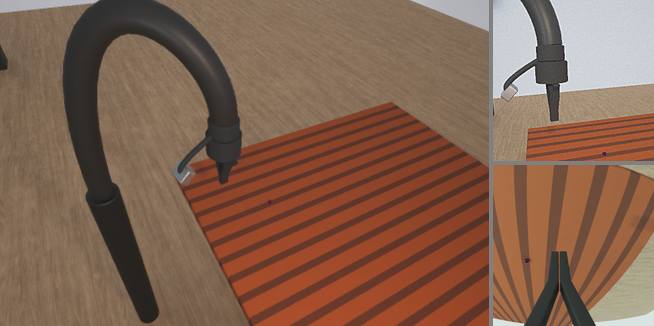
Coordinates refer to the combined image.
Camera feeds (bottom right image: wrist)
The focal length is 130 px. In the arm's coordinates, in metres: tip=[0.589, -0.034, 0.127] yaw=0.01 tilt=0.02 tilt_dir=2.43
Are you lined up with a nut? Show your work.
Nut: pixel (527, 260)
Going straight down, the gripper lands at: (559, 211)
Error right in the image ≈ -0.068 m
Error up in the image ≈ -0.109 m
Image right, in the arm's axes = (cos(yaw), sin(yaw)) = (cos(0.01), sin(0.01)) = (1.000, 0.010)
Image up, in the arm's axes = (-sin(yaw), cos(yaw)) = (-0.010, 1.000)
Move = error right × image right + error up × image up = -0.068 × (1.000, 0.010) + (-0.109) × (-0.010, 1.000) = (-0.067, -0.110) m
Goal = tip + move = (0.589, -0.034) + (-0.067, -0.110) = (0.522, -0.144) m
Distance to move = √((-0.067)² + (-0.110)²) = 0.129 m
Lined up (within 0.02 m)? 0.129 ≥ 0.02, so no
